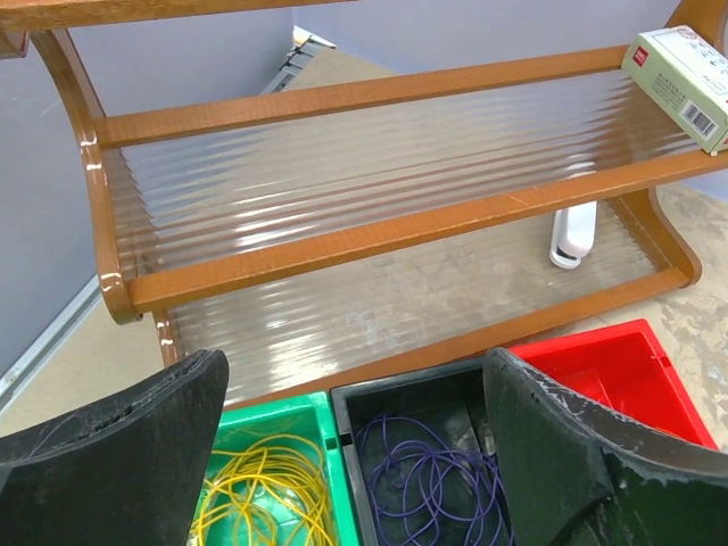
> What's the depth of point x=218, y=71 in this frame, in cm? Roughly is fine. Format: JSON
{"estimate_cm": 54}
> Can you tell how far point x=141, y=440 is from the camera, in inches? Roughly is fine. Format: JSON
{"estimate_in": 4}
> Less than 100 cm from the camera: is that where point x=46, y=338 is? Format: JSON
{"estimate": true}
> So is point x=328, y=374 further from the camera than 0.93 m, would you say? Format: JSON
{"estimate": false}
